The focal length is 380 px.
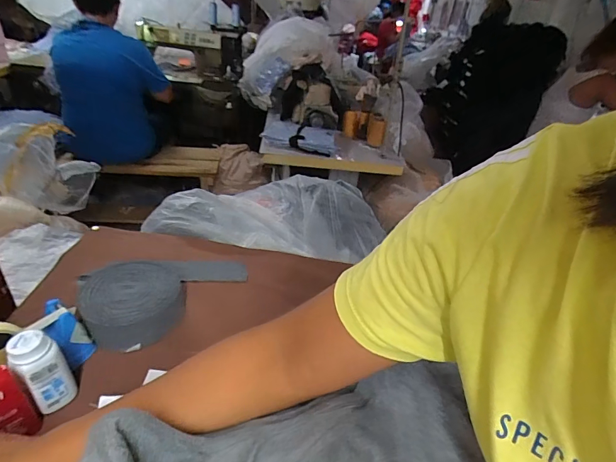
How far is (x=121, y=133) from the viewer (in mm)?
1876

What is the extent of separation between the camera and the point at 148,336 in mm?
501

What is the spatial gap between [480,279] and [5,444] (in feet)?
1.290

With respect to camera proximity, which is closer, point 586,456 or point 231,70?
point 586,456

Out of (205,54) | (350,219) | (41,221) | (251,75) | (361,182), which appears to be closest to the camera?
(350,219)

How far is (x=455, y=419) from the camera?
0.350 metres

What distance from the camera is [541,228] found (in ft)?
0.679

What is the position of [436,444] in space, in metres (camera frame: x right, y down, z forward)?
(0.114, 0.189, 0.333)

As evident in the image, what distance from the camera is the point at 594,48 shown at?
6.599 feet

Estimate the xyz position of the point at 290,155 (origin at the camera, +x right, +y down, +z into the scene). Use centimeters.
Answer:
(-6.4, -28.2, 139.6)

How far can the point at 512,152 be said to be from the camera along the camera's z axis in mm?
245

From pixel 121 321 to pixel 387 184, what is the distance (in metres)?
1.219

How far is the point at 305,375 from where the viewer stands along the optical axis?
333mm

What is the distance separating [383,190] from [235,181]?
30.83 inches

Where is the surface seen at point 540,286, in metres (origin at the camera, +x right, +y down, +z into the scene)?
(0.128, 0.031, 0.207)

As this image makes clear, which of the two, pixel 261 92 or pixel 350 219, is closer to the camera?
pixel 350 219

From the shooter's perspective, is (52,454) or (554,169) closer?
(554,169)

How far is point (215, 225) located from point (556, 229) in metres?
0.603

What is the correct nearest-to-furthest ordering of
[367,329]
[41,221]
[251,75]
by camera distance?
[367,329], [41,221], [251,75]

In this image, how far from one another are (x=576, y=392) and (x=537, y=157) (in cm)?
12.9

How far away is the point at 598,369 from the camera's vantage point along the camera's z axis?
185 mm

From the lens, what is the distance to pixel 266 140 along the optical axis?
141.0 centimetres

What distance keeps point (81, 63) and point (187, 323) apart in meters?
1.387
